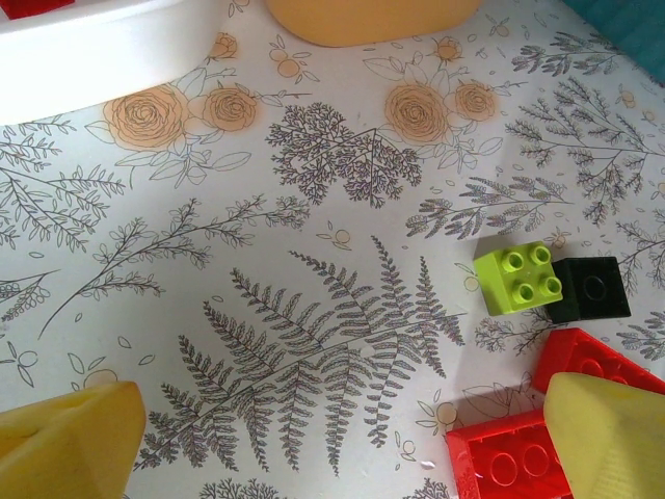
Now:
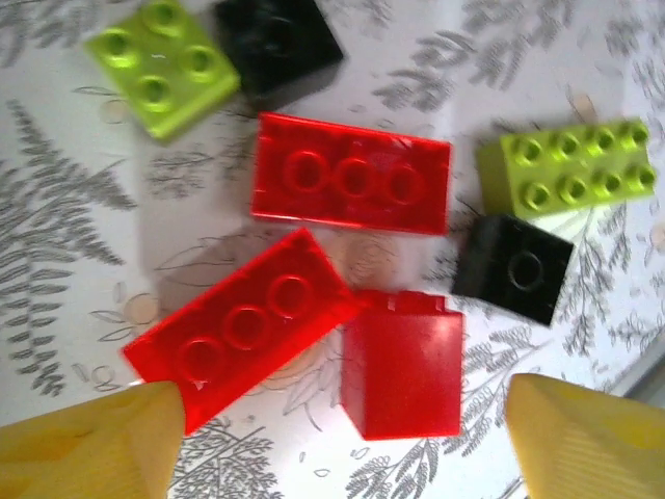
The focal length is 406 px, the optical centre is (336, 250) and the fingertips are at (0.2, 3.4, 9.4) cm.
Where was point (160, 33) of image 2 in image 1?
[534, 262]
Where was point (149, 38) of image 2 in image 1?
[528, 262]
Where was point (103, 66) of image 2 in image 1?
[498, 266]
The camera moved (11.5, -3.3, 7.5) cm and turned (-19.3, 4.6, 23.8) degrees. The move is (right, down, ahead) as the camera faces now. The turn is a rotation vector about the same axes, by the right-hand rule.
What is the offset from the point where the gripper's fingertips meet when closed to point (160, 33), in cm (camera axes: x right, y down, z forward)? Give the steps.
Match in image 1: (534, 262)
Lens distortion: small
Corrected for the turn = (534, 262) rotated by (19.3, -4.6, -23.8) degrees = (468, 47)
Parallax in x = 468 − 160 = 308 px
Pixels from centre = 468 − 336 = 132 px
Depth = (focal length × move right − pixels from centre × move ahead) ÷ parallax = (406 × 11.5 − 132 × 7.5) ÷ 308 = (4669 − 990) ÷ 308 = 3679 ÷ 308 = 11.9 cm
Right of the camera = (x − centre x) × depth ÷ focal length = (160 − 336) × 11.9 ÷ 406 = -5.2 cm
Down from the camera = (y − centre y) × depth ÷ focal length = (33 − 250) × 11.9 ÷ 406 = -6.4 cm
From the fingertips = (right, down, depth) − fingertips = (-5.2, -6.4, 11.9) − (0.2, 3.4, 9.4) = (-5.4, -9.8, 2.5) cm
If I closed now, would that point be between the fingertips? no
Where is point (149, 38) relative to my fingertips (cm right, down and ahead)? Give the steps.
Match in image 1: (528, 262)
Lens distortion: small
Corrected for the turn = (528, 262) rotated by (19.3, -4.6, -23.8) degrees = (463, 49)
Parallax in x = 463 − 149 = 314 px
Pixels from centre = 463 − 336 = 127 px
Depth = (focal length × move right − pixels from centre × move ahead) ÷ parallax = (406 × 11.5 − 127 × 7.5) ÷ 314 = (4669 − 952.5) ÷ 314 = 3716.5 ÷ 314 = 11.8 cm
Right of the camera = (x − centre x) × depth ÷ focal length = (149 − 336) × 11.8 ÷ 406 = -5.4 cm
Down from the camera = (y − centre y) × depth ÷ focal length = (38 − 250) × 11.8 ÷ 406 = -6.2 cm
From the fingertips = (right, down, depth) − fingertips = (-5.4, -6.2, 11.8) − (0.2, 3.4, 9.4) = (-5.6, -9.6, 2.4) cm
If I closed now, would that point be between the fingertips? no
